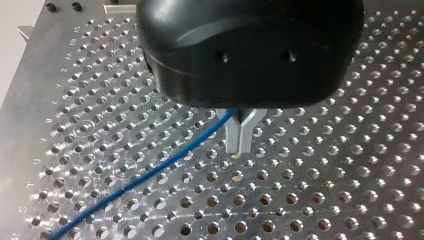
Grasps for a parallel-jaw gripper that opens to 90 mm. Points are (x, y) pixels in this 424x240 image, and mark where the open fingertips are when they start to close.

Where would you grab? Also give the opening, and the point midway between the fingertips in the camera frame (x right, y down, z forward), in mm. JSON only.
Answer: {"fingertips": [[177, 133], [247, 144]], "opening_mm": 54, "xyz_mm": [-2, 9, 231]}

